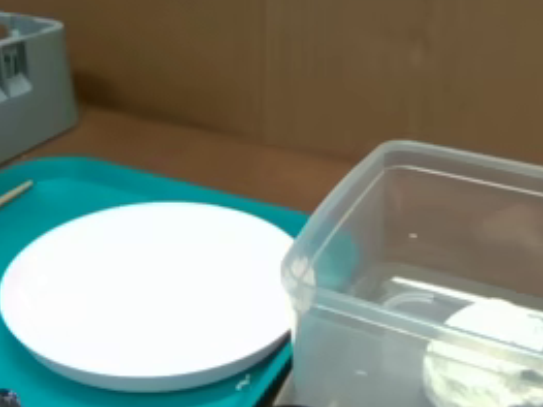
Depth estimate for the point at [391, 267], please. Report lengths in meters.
I'd say 0.446 meters.

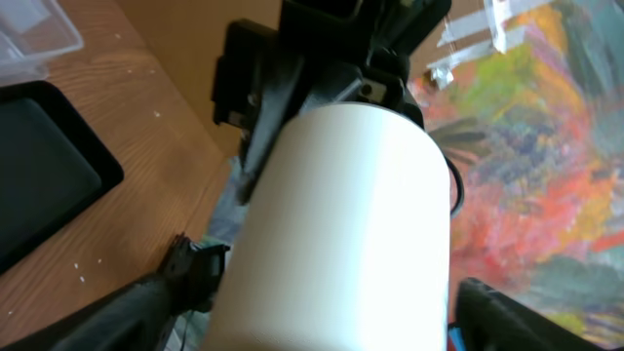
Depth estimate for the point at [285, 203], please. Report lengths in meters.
I'd say 0.088 meters.

